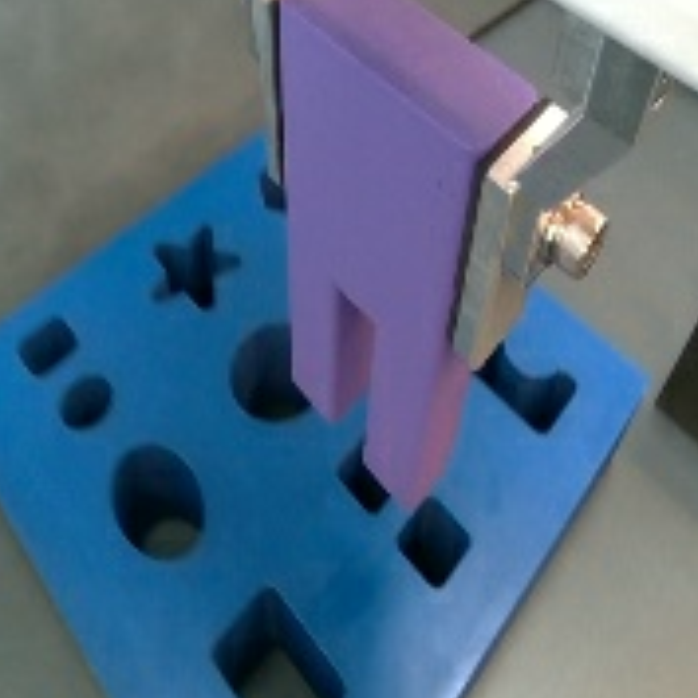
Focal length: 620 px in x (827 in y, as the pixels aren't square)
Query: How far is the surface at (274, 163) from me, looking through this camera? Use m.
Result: 0.159
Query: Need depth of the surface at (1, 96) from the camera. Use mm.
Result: 326
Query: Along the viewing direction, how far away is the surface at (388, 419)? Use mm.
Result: 170
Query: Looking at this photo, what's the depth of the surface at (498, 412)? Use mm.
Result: 266
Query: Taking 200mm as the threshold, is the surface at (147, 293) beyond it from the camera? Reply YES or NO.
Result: YES
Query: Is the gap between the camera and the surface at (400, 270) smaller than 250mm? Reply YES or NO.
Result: YES
